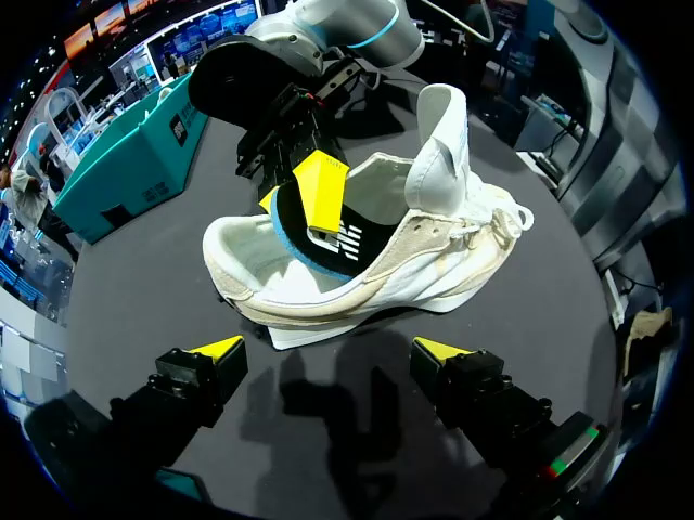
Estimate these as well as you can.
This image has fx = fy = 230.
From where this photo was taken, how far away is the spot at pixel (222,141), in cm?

~36.0 cm

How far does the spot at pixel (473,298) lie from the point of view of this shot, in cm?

~19.8 cm

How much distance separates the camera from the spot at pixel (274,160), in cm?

~14.6 cm

